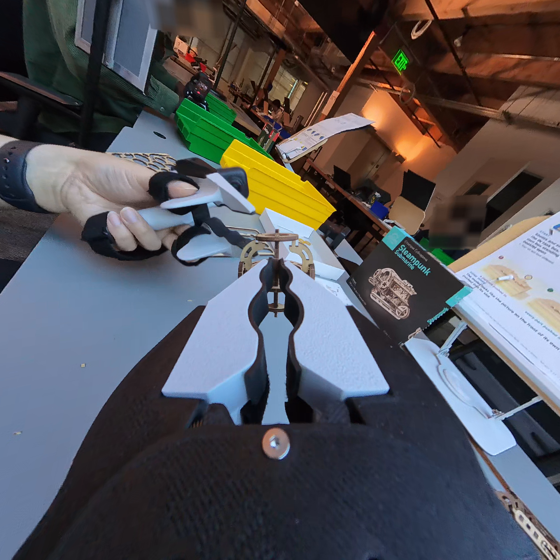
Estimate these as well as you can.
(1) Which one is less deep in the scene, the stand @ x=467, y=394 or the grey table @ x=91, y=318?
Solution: The grey table.
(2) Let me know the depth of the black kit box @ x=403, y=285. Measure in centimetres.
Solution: 47.1 cm.
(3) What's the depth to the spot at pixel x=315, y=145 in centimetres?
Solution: 111.8 cm.
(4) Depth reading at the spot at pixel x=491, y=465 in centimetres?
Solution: 35.8 cm.
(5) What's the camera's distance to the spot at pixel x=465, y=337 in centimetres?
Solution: 122.4 cm.
